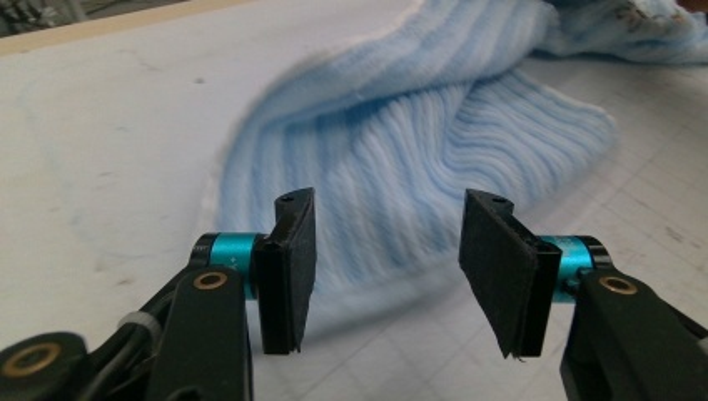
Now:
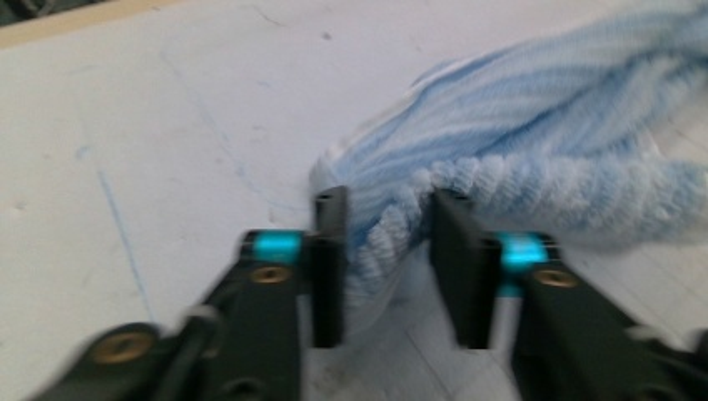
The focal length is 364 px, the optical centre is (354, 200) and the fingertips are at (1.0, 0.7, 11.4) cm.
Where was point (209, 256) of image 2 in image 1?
[18, 311]
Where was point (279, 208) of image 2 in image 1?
[110, 256]
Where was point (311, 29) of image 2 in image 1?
[185, 73]
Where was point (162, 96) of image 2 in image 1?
[6, 142]
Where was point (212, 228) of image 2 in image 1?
[29, 280]
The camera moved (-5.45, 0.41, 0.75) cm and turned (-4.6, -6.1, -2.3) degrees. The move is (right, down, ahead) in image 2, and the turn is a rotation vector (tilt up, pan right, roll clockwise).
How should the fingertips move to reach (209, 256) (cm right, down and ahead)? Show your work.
In image 1: (18, 311)
Lens distortion: small
With the camera's turn undone = (18, 311) rotated by (4.6, 6.1, 2.3) degrees = (86, 261)
Disparity in x = 86 - 209 = -123 px
Pixels from centre = 86 - 354 = -268 px
Depth = (focal length * move right - pixels from centre * move ahead) / disparity = (364 * (-5.45) - (-268) * 0.75) / (-123) = (-1983.8 - (-201)) / (-123) = -1782.8 / (-123) = 14.5 cm
Right of the camera = (x - centre x) * depth / focal length = (209 - 354) * 14.5 / 364 = -5.8 cm
Down from the camera = (y - centre y) * depth / focal length = (256 - 200) * 14.5 / 364 = 2.2 cm
From the fingertips = (right, down, depth) - fingertips = (-5.8, 2.2, 14.5) - (1.0, 0.7, 11.4) = (-6.8, 1.5, 3.1) cm
Would closing now pinch that exact spot? no
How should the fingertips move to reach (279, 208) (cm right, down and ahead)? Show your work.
In image 1: (110, 256)
Lens distortion: small
With the camera's turn undone = (110, 256) rotated by (4.6, 6.1, 2.3) degrees = (163, 215)
Disparity in x = 163 - 279 = -116 px
Pixels from centre = 163 - 354 = -191 px
Depth = (focal length * move right - pixels from centre * move ahead) / disparity = (364 * (-5.45) - (-191) * 0.75) / (-116) = (-1983.8 - (-143.25)) / (-116) = -1840.55 / (-116) = 15.9 cm
Right of the camera = (x - centre x) * depth / focal length = (279 - 354) * 15.9 / 364 = -3.3 cm
Down from the camera = (y - centre y) * depth / focal length = (208 - 200) * 15.9 / 364 = 0.3 cm
From the fingertips = (right, down, depth) - fingertips = (-3.3, 0.3, 15.9) - (1.0, 0.7, 11.4) = (-4.3, -0.4, 4.5) cm
Would closing now pinch that exact spot? no
